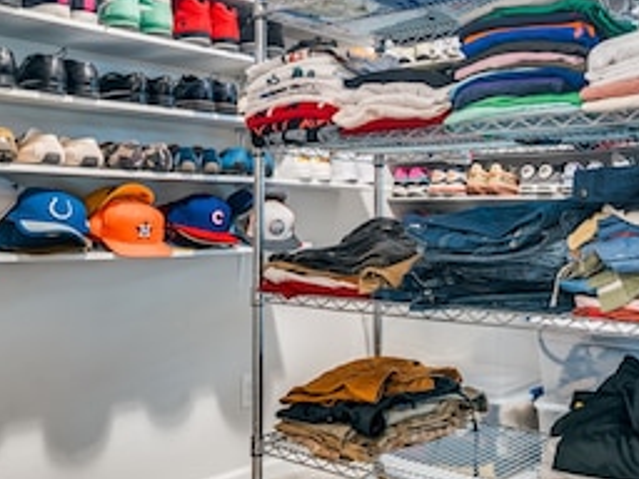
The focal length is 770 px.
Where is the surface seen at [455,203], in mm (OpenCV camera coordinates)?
(590, -154, 3259)

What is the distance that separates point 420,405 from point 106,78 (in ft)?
4.72

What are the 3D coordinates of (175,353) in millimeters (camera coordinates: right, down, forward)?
(-512, 434, 3123)

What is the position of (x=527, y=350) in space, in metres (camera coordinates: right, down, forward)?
(0.87, 0.46, 3.11)

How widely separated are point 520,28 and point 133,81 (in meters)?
1.45

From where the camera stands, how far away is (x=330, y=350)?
11.8ft

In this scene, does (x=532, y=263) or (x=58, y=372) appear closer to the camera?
(x=532, y=263)

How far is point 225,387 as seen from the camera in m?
3.27

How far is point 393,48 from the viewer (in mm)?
2420

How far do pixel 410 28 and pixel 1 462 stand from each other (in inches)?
73.7

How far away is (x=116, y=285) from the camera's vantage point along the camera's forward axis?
9.72ft

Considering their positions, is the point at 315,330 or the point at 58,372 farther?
the point at 315,330

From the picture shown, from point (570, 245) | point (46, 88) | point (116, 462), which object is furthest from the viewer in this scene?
point (116, 462)

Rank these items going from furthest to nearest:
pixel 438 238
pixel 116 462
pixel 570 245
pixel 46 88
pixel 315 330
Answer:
pixel 315 330, pixel 116 462, pixel 46 88, pixel 438 238, pixel 570 245

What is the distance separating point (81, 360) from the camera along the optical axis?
9.45ft

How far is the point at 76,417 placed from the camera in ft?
9.40

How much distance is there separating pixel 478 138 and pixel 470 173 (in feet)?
4.00

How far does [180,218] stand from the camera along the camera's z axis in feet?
9.01

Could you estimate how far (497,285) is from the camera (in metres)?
1.74

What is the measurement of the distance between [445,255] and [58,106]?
1.40 m

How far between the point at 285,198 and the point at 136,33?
3.19 feet

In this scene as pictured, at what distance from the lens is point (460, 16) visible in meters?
2.17
